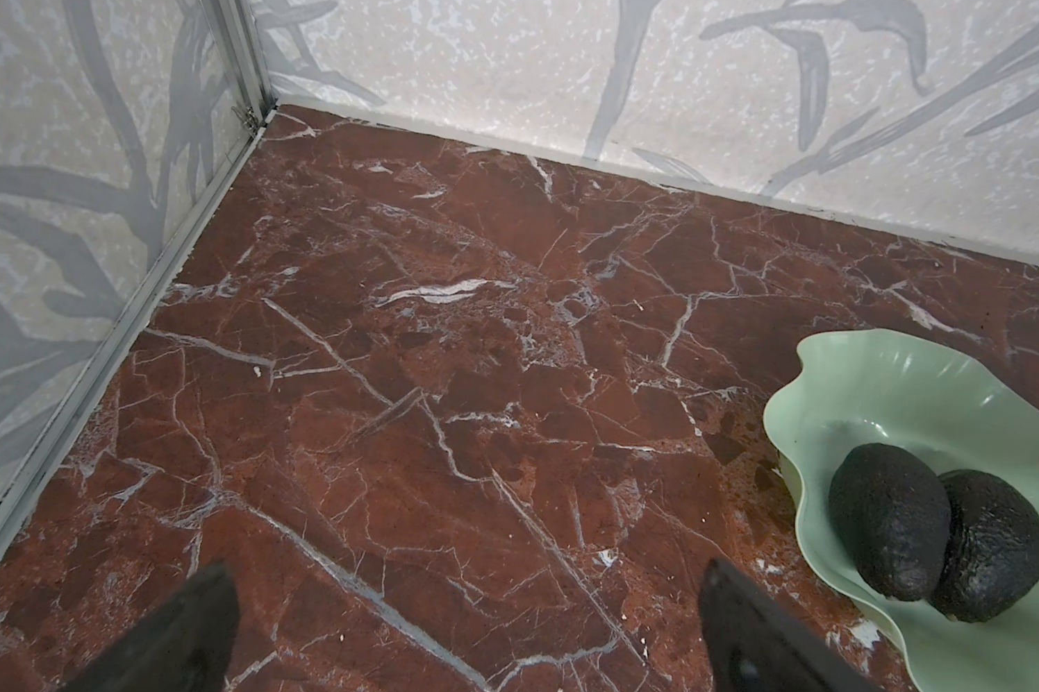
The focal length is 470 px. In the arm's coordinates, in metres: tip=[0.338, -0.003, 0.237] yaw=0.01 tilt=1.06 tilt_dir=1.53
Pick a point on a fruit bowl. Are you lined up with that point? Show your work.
Fruit bowl: at (897, 387)
Spot straight below the gripper: (424, 633)
Gap right in the image ≈ 0.352 m
Gap up in the image ≈ 0.145 m
Image right, in the arm's axes = (cos(yaw), sin(yaw)) = (cos(0.01), sin(0.01)) = (1.000, 0.010)
Image up, in the arm's axes = (-sin(yaw), cos(yaw)) = (-0.010, 1.000)
Move = gap right · image right + gap up · image up = 0.352 · (1.000, 0.010) + 0.145 · (-0.010, 1.000) = (0.351, 0.149) m
Goal = tip + move = (0.338, -0.003) + (0.351, 0.149) = (0.689, 0.146) m
Length of the move = √(0.351² + 0.149²) = 0.381 m
Lined up (within 0.02 m)? 0.381 ≥ 0.02, so no
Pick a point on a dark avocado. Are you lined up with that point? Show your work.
Dark avocado: at (888, 506)
Spot straight below the gripper: (424, 633)
Gap right in the image ≈ 0.291 m
Gap up in the image ≈ 0.060 m
Image right, in the arm's axes = (cos(yaw), sin(yaw)) = (cos(0.01), sin(0.01)) = (1.000, 0.010)
Image up, in the arm's axes = (-sin(yaw), cos(yaw)) = (-0.010, 1.000)
Move = gap right · image right + gap up · image up = 0.291 · (1.000, 0.010) + 0.060 · (-0.010, 1.000) = (0.290, 0.063) m
Goal = tip + move = (0.338, -0.003) + (0.290, 0.063) = (0.628, 0.060) m
Length of the move = √(0.290² + 0.063²) = 0.297 m
Lined up (within 0.02 m)? 0.297 ≥ 0.02, so no
